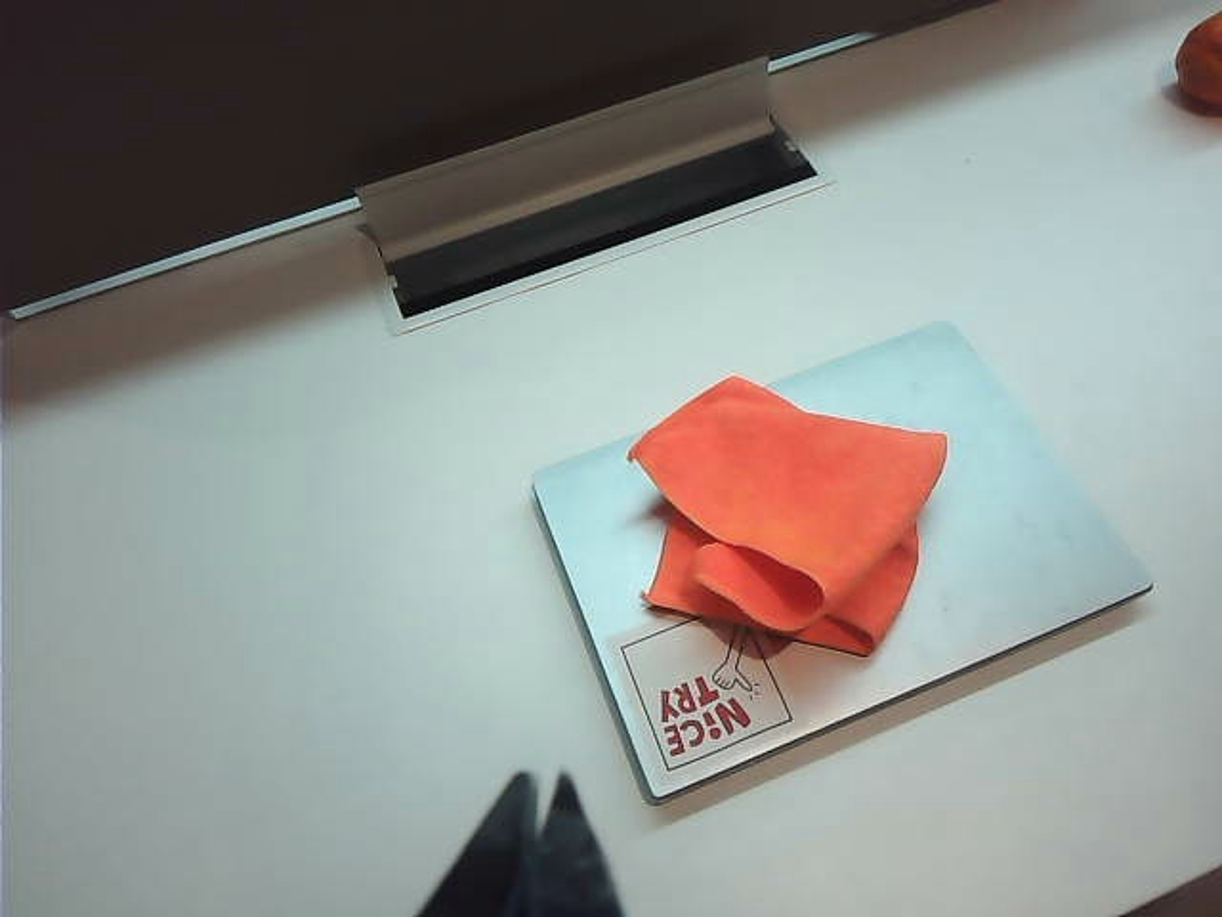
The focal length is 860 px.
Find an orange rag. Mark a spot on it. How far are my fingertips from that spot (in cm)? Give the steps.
Where the fingertips would meet: pixel (542, 808), depth ≈ 9.5 cm
Orange rag: pixel (795, 505), depth ≈ 52.3 cm
Ahead = object depth − fingertip depth = 52.3 − 9.5 = 42.8 cm
Right of the fingertips ≈ 11.1 cm
Down from the fingertips ≈ -1.1 cm
Total distance = √(ahead² + right² + down²) = √(42.8² + 11.1² + (-1.1)²) = 44.2 cm
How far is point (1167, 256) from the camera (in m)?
0.676
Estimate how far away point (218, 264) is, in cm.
76.4
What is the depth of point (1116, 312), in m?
0.653
